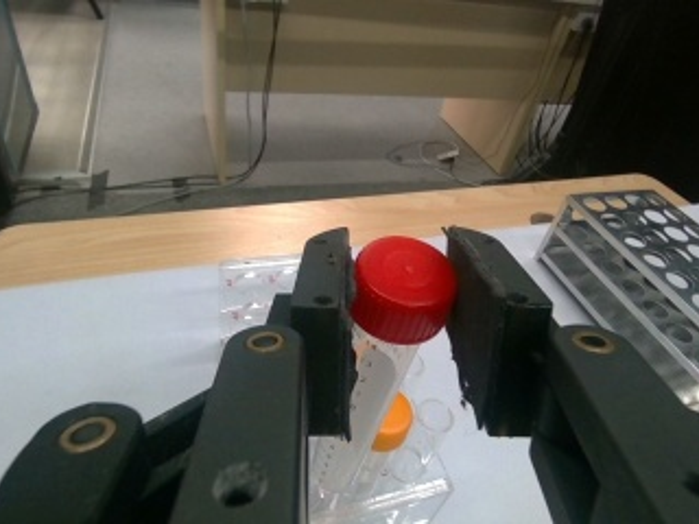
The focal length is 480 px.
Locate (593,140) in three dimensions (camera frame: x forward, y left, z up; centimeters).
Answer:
(143.8, -74.2, 36.9)

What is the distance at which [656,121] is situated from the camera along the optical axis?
4.308 feet

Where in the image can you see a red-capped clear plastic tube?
(400, 289)

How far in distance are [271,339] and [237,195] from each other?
1.61m

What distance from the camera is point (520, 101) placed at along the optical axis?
1.79 metres

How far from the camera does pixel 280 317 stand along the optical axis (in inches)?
3.32

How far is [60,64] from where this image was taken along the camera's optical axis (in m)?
2.22

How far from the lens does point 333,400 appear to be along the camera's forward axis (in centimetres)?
8.0

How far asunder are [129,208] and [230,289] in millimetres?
1390

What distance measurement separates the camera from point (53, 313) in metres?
0.32

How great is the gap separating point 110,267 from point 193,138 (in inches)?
64.31

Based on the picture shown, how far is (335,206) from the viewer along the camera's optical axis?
1.644 ft

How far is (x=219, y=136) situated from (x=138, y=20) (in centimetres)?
184.7

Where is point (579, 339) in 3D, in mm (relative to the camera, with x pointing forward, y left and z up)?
(71, -35, -12)

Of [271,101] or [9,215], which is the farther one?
[271,101]

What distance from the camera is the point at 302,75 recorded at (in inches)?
58.01

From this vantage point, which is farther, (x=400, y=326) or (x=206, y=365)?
(x=206, y=365)

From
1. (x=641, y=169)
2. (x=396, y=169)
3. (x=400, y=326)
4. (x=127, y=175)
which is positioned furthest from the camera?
(x=396, y=169)
